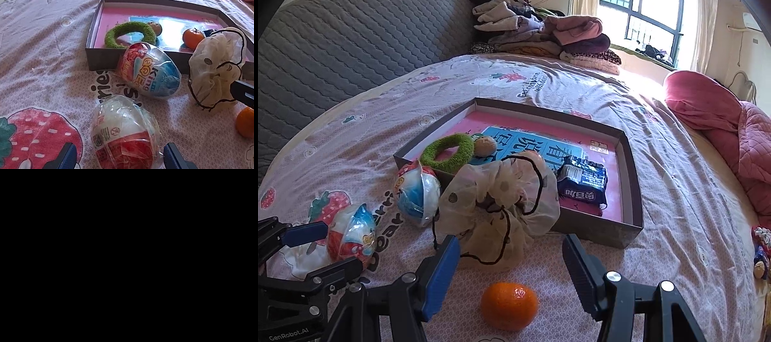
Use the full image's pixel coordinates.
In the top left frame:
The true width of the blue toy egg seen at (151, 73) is 68 millimetres.
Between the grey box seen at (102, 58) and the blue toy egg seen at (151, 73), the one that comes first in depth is the blue toy egg.
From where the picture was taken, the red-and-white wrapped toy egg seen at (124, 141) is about 109 millimetres away.
